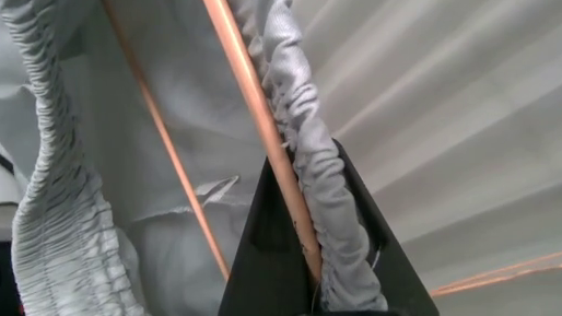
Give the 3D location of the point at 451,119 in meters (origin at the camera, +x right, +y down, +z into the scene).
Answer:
(0.499, -0.113, 1.043)

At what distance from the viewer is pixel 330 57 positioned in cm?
136.2

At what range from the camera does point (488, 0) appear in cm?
91.6

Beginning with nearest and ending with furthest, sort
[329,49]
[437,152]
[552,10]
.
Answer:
[552,10] → [437,152] → [329,49]

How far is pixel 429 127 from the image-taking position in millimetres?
1098

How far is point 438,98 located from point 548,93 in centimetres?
27.3

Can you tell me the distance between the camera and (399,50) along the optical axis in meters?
1.136

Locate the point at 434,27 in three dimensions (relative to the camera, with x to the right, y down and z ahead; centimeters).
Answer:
(45.2, -38.4, 103.8)

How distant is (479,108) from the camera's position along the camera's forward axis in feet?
3.207

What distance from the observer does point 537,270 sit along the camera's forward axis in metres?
0.914

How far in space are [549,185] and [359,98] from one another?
2.050 ft

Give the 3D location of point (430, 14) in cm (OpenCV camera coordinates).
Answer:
(44.1, -42.4, 104.0)

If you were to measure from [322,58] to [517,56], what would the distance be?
2.236ft

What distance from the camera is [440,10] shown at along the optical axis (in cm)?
101.5

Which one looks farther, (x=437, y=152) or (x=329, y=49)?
(x=329, y=49)

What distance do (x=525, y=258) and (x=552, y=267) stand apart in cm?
6.7

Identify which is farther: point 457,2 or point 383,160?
point 383,160

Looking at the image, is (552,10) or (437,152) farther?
(437,152)

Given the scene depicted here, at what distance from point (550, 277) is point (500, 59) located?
0.580 metres

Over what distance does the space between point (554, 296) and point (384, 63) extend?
811 mm

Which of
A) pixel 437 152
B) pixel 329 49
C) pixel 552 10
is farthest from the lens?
pixel 329 49

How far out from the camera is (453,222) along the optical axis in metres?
1.072

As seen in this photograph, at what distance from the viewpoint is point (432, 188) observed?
1.113 meters
